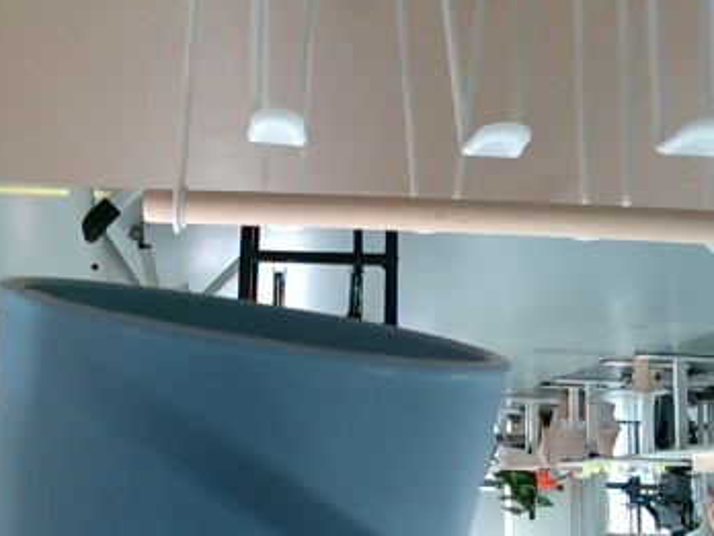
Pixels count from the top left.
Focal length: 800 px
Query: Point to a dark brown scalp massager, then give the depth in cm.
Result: I can't tell, because I don't see any dark brown scalp massager.
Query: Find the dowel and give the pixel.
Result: (438, 216)
